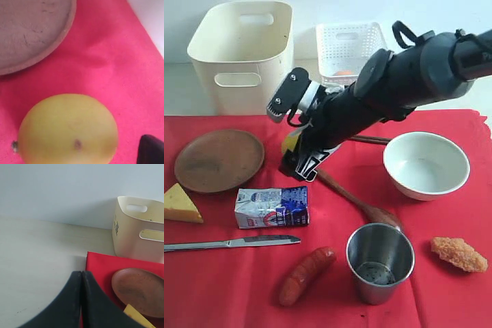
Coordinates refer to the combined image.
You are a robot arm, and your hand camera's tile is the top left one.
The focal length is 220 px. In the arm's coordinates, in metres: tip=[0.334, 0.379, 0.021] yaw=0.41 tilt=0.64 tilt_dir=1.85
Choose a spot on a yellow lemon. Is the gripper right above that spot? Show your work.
Yellow lemon: at (69, 138)
Where the gripper would land: (53, 147)
Offset right in the image ≈ 0.007 m
Offset up in the image ≈ 0.004 m
Image right, in the arm's axes = (cos(yaw), sin(yaw)) = (cos(0.41), sin(0.41)) = (0.917, 0.399)
Image up, in the arm's axes = (-sin(yaw), cos(yaw)) = (-0.399, 0.917)
Move = offset right × image right + offset up × image up = 0.007 × (0.917, 0.399) + 0.004 × (-0.399, 0.917) = (0.005, 0.006) m
Target = tip + move = (0.334, 0.379) + (0.005, 0.006) = (0.339, 0.385) m
Distance to move = √(0.005² + 0.006²) = 0.008 m
Lined up (within 0.02 m)? 0.008 < 0.02, so yes
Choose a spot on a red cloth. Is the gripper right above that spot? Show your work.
Red cloth: at (108, 58)
Where the gripper would land: (53, 147)
Offset right in the image ≈ 0.050 m
Offset up in the image ≈ 0.073 m
Image right, in the arm's axes = (cos(yaw), sin(yaw)) = (cos(0.41), sin(0.41)) = (0.917, 0.399)
Image up, in the arm's axes = (-sin(yaw), cos(yaw)) = (-0.399, 0.917)
Move = offset right × image right + offset up × image up = 0.050 × (0.917, 0.399) + 0.073 × (-0.399, 0.917) = (0.017, 0.087) m
Target = tip + move = (0.334, 0.379) + (0.017, 0.087) = (0.351, 0.466) m
Distance to move = √(0.017² + 0.087²) = 0.089 m
Lined up (within 0.02 m)? 0.089 ≥ 0.02, so no
